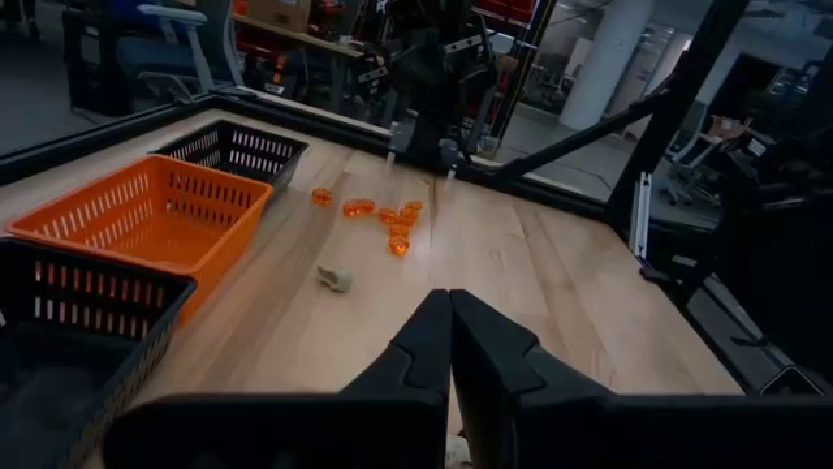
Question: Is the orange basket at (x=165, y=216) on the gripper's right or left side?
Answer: left

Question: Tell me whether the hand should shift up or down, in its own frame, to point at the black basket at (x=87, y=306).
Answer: down

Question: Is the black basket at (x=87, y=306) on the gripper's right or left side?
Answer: left

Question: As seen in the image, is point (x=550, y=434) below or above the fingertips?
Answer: below

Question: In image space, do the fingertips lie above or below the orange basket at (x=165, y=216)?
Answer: below

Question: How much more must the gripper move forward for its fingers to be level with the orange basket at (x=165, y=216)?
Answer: 27.5cm

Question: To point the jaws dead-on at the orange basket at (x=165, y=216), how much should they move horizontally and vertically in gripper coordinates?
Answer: left 24.7cm; down 5.9cm

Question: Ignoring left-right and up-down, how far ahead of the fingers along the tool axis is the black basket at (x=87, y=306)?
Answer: 13.1cm

